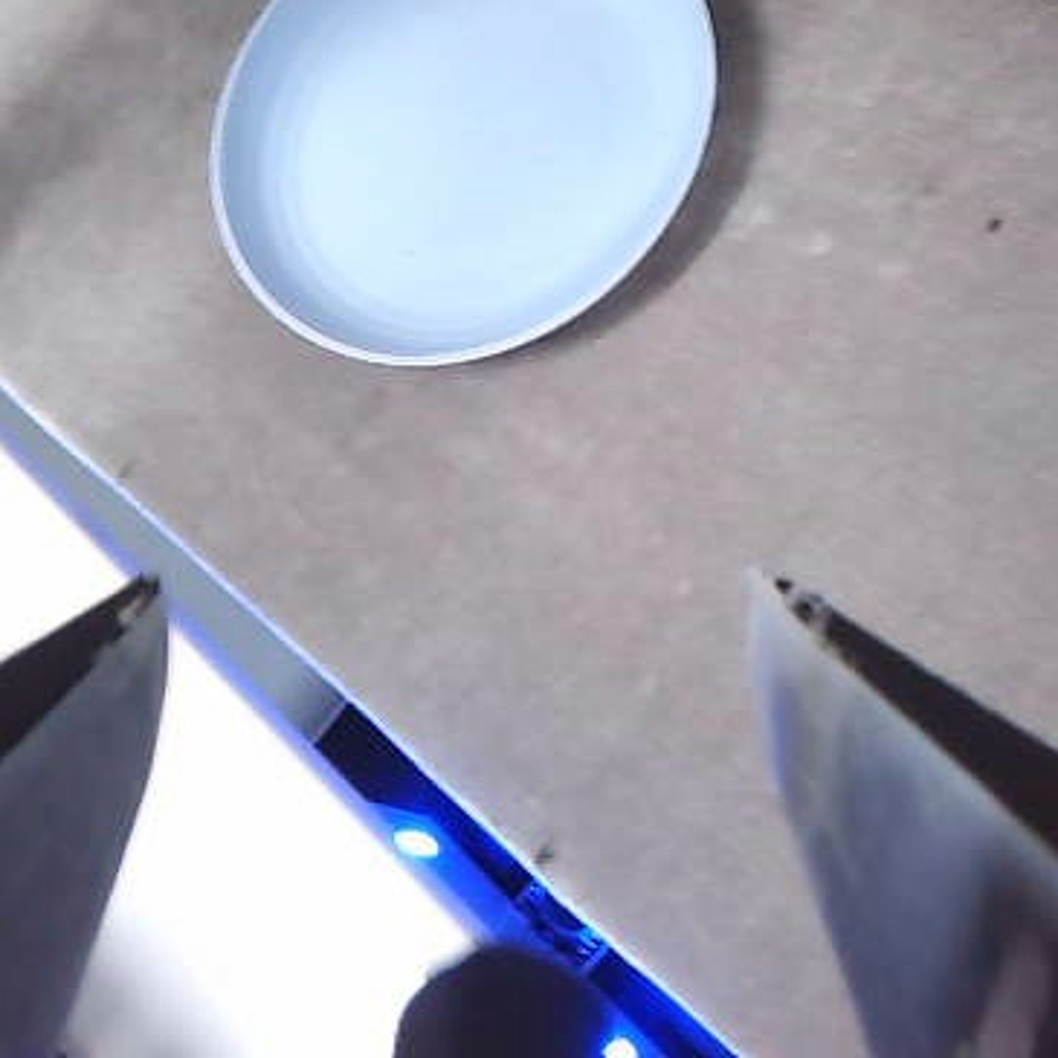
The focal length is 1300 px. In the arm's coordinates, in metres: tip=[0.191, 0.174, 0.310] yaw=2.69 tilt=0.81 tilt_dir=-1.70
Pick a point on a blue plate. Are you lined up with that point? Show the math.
Blue plate: at (471, 114)
Spot straight below the gripper: (787, 795)
Offset right in the picture ≈ -0.099 m
Offset up in the picture ≈ 0.252 m
Picture right, in the arm's axes = (cos(yaw), sin(yaw)) = (cos(2.69), sin(2.69)) = (-0.900, 0.436)
Picture up, in the arm's axes = (-sin(yaw), cos(yaw)) = (-0.436, -0.900)
Move = offset right × picture right + offset up × picture up = -0.099 × (-0.900, 0.436) + 0.252 × (-0.436, -0.900) = (-0.021, -0.270) m
Target = tip + move = (0.191, 0.174) + (-0.021, -0.270) = (0.170, -0.096) m
Distance to move = √((-0.021)² + (-0.270)²) = 0.271 m
Lined up (within 0.02 m)? 0.271 ≥ 0.02, so no
